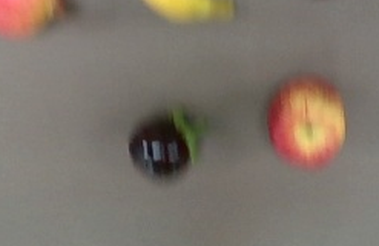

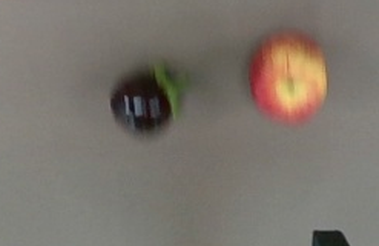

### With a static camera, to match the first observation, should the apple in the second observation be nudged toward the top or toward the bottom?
toward the bottom

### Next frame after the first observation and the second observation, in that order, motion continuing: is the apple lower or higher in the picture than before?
higher

